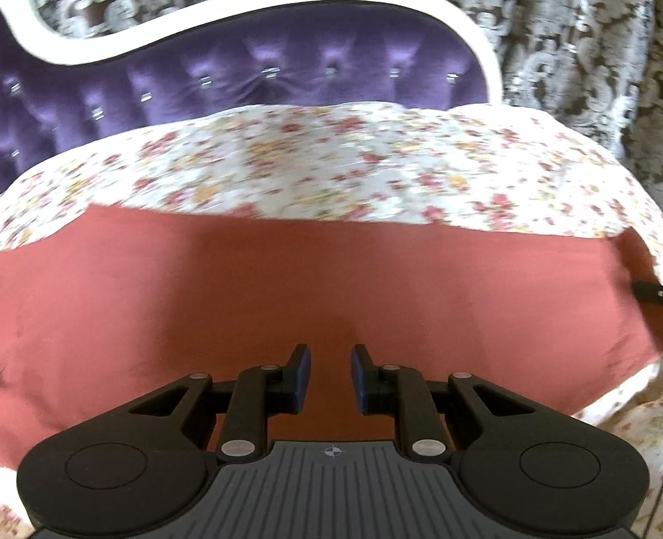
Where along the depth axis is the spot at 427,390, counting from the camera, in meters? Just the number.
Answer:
0.085
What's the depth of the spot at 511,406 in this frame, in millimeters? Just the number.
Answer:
73
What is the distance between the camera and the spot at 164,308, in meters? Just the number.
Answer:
0.201
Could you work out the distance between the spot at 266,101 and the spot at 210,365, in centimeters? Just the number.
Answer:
39.6
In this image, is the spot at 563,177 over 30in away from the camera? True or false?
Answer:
False
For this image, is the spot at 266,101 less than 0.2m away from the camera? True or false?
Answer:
False
